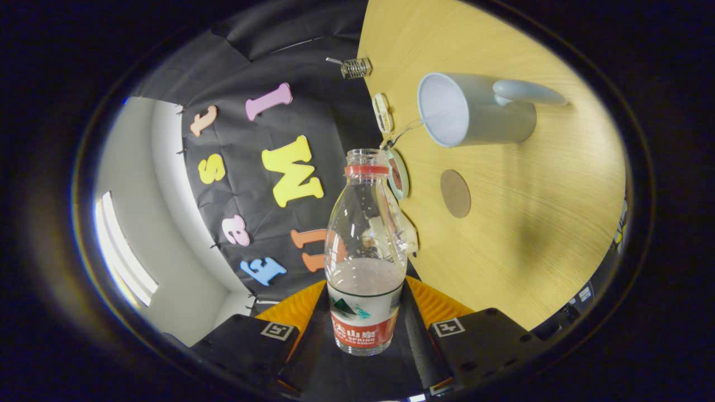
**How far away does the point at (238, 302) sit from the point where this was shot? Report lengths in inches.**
41.2 in

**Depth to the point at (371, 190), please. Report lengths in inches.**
4.1 in

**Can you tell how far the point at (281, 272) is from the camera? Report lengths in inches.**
38.6 in

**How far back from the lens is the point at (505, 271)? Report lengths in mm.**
189 mm

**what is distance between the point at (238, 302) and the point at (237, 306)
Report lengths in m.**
0.046 m

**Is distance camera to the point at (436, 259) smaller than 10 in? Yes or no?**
No

